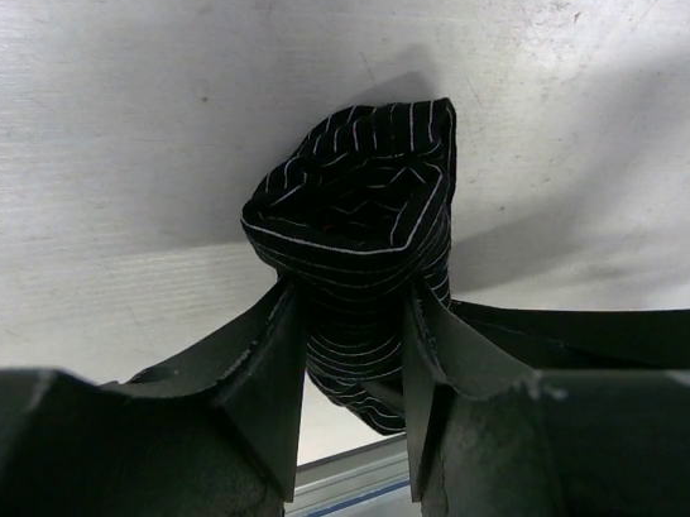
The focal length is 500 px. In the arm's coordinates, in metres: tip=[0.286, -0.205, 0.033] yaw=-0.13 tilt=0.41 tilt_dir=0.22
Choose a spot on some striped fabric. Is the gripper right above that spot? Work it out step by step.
Striped fabric: at (349, 219)
Spot straight below the gripper: (357, 276)
Offset right in the picture ≈ -0.001 m
Offset up in the picture ≈ 0.022 m
Picture right, in the arm's axes = (cos(yaw), sin(yaw)) = (cos(-0.13), sin(-0.13)) = (0.992, -0.130)
Picture up, in the arm's axes = (-sin(yaw), cos(yaw)) = (0.130, 0.992)
Move = offset right × picture right + offset up × picture up = -0.001 × (0.992, -0.130) + 0.022 × (0.130, 0.992) = (0.002, 0.022) m
Target = tip + move = (0.286, -0.205) + (0.002, 0.022) = (0.288, -0.183) m
Length of the move = √(0.002² + 0.022²) = 0.022 m
Lined up (within 0.02 m)? 0.022 ≥ 0.02, so no
